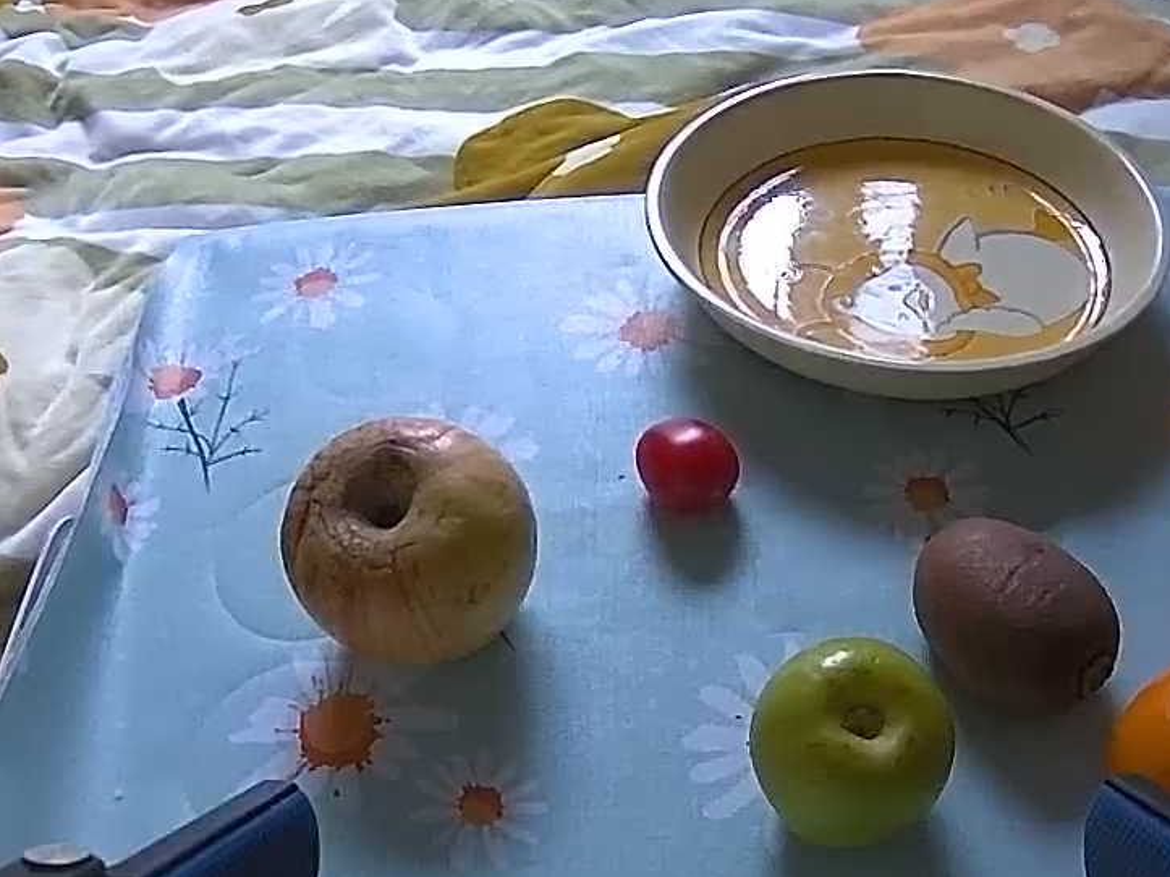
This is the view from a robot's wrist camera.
From the image, the width of the large yellowish apple at (410, 562) is estimated at 7.2 cm.
Measured from the camera, the blue daisy-print cloth at (434, 821) is 31.8 cm away.
The straight-line distance between the kiwi at (1017, 614) and the cream bowl at (1138, 214) is 20.8 cm.
The cream bowl at (1138, 214) lies at roughly 43.8 cm from the camera.
As far as I can tell, the large yellowish apple at (410, 562) is 31.0 cm from the camera.
The distance of the large yellowish apple at (410, 562) from the blue daisy-print cloth at (434, 821) is about 7.2 cm.
The distance between the lens and the kiwi at (1017, 614) is 31.6 cm.
